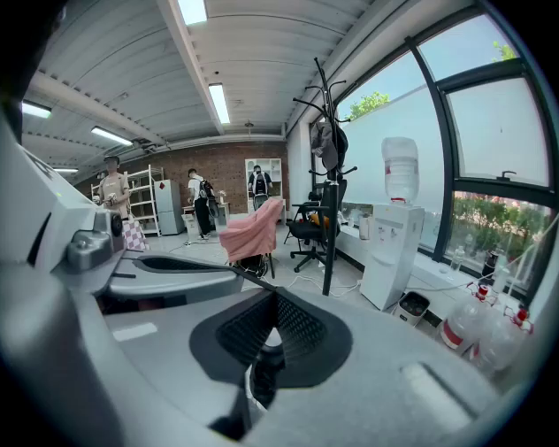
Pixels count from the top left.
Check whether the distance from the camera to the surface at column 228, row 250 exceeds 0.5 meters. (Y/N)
Y

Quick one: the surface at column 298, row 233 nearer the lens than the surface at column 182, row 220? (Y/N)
Y

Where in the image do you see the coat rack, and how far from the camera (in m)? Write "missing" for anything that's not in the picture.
column 333, row 204, 0.71 meters

